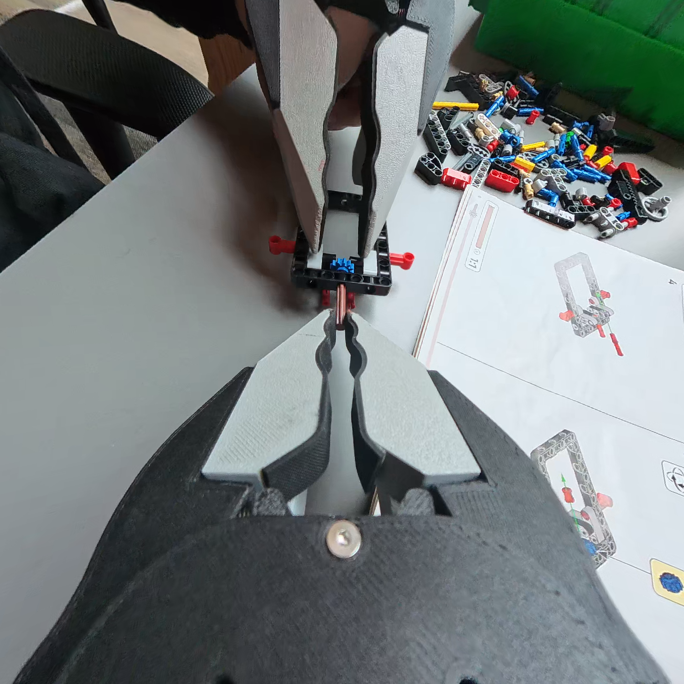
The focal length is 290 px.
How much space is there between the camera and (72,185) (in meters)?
0.178

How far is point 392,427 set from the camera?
0.248 ft

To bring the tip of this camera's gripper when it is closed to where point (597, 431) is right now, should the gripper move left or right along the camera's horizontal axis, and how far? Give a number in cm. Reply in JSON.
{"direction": "right", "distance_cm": 14.7}

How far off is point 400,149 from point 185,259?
141 millimetres

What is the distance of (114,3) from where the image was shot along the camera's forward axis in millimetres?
1300

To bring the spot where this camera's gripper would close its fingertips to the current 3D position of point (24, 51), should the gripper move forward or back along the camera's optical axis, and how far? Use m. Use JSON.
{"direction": "forward", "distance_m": 0.114}

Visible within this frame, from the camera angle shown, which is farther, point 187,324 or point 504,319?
point 504,319

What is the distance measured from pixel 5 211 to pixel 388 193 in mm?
221

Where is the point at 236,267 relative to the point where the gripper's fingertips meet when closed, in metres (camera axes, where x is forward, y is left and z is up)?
(0.030, 0.067, 0.034)

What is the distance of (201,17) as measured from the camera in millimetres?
213

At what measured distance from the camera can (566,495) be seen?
149mm

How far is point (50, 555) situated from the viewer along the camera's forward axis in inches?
4.90

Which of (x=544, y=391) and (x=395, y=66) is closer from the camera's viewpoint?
(x=395, y=66)

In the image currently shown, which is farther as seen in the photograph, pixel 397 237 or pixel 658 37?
pixel 658 37

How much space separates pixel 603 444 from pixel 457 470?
0.158m

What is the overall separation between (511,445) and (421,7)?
185 mm

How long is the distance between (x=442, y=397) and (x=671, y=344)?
0.729 feet

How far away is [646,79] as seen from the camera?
0.830ft

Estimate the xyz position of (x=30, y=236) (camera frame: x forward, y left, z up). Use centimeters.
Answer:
(17.9, 19.4, 6.6)

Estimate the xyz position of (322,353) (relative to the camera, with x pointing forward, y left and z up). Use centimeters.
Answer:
(10.6, 0.7, -0.4)

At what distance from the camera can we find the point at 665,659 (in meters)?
0.122

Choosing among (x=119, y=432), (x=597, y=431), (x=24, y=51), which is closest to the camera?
(x=119, y=432)

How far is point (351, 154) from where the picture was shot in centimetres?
22.9

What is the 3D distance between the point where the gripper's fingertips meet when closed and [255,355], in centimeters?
5.5

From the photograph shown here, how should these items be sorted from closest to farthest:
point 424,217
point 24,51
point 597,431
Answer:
1. point 597,431
2. point 424,217
3. point 24,51

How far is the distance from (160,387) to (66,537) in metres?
0.072

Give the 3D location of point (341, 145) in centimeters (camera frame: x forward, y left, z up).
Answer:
(23.0, 0.0, 15.7)
